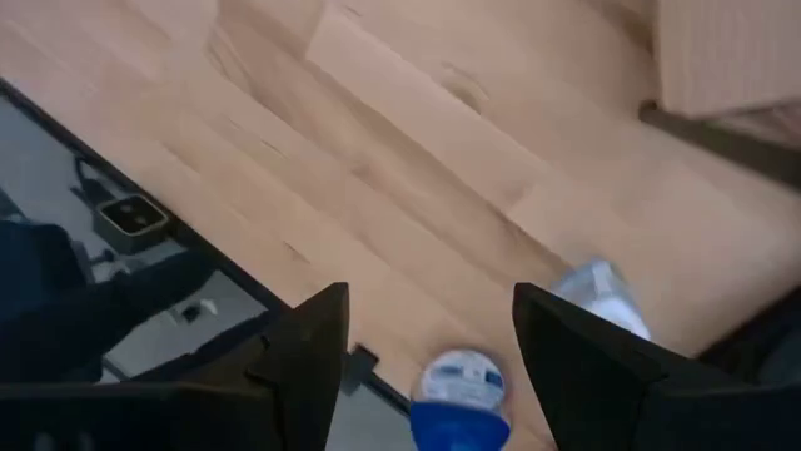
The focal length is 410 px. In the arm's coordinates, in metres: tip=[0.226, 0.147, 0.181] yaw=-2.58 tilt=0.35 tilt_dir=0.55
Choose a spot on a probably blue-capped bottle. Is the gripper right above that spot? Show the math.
Probably blue-capped bottle: at (459, 424)
Where the gripper would land: (509, 165)
Error right in the picture ≈ -0.008 m
Error up in the picture ≈ -0.158 m
Picture right, in the arm's axes = (cos(yaw), sin(yaw)) = (cos(-2.58), sin(-2.58)) = (-0.846, -0.533)
Picture up, in the arm's axes = (-sin(yaw), cos(yaw)) = (0.533, -0.846)
Move = error right * picture right + error up * picture up = -0.008 * (-0.846, -0.533) + (-0.158) * (0.533, -0.846) = (-0.077, 0.138) m
New position = tip + move = (0.226, 0.147) + (-0.077, 0.138) = (0.149, 0.285) m
Distance to move = sqrt((-0.077)^2 + 0.138^2) = 0.158 m
Lined up (within 0.02 m)? 0.158 >= 0.02, so no
